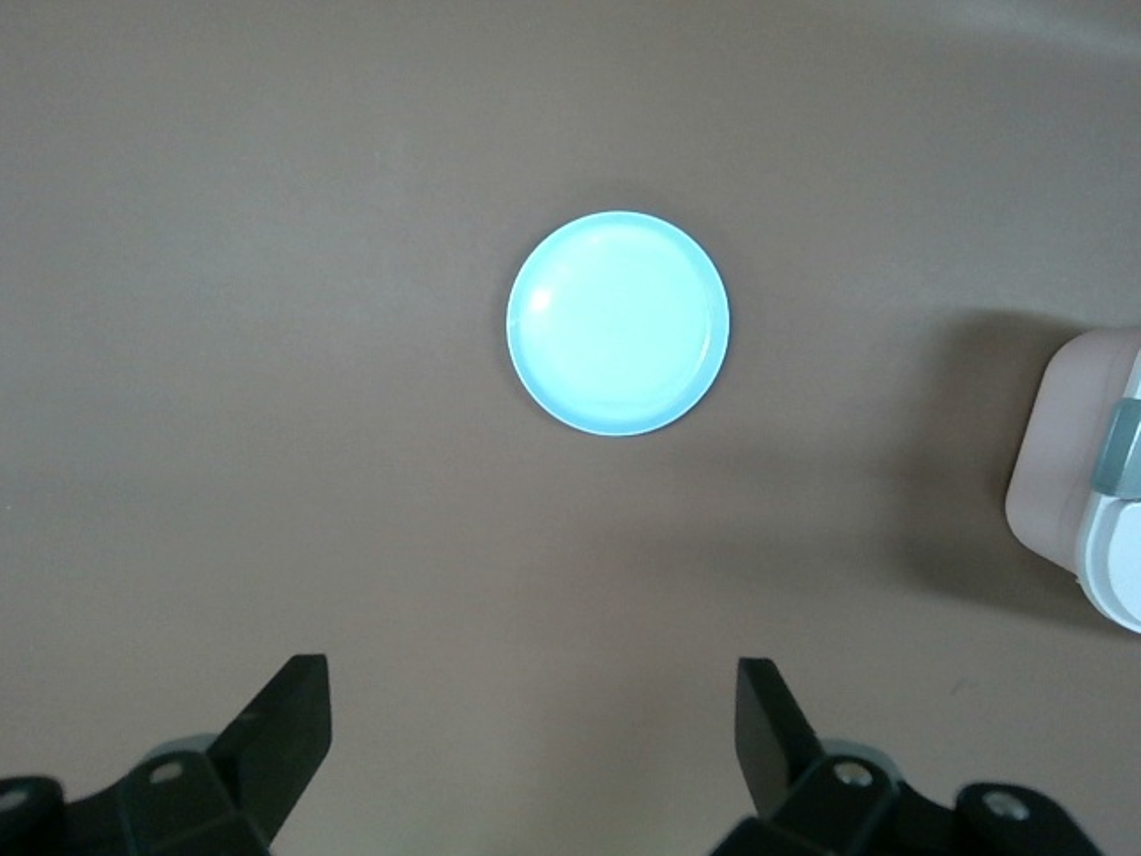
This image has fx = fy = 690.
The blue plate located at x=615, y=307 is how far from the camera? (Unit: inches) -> I'd say 23.2 in.
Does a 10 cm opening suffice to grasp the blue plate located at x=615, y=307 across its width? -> nope
